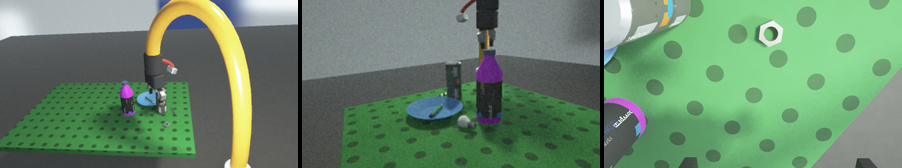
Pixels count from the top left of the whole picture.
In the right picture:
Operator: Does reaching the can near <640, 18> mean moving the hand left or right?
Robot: Left
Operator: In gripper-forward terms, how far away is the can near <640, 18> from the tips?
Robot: 51 millimetres
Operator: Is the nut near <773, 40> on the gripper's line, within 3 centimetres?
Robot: No
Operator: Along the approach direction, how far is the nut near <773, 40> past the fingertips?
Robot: 160 millimetres
